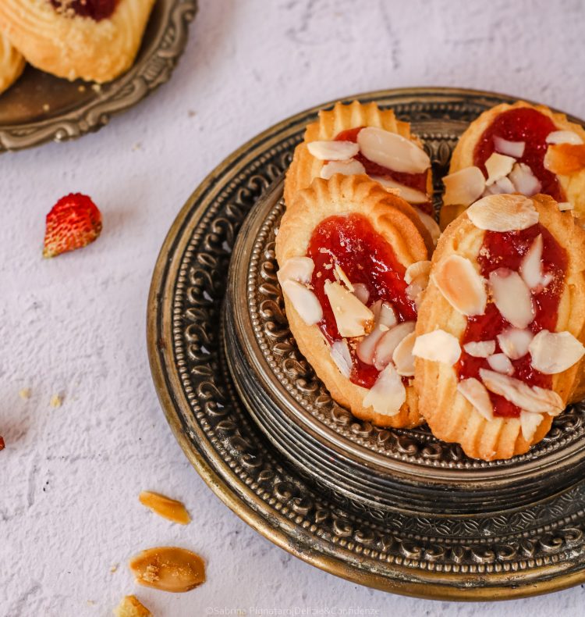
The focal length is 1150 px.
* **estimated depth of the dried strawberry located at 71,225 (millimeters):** 358
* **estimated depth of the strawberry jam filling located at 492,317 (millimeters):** 274
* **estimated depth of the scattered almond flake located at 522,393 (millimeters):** 274
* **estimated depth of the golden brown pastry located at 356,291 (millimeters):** 288
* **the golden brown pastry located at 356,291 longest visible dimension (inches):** 2.5
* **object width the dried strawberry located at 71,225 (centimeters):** 1.6
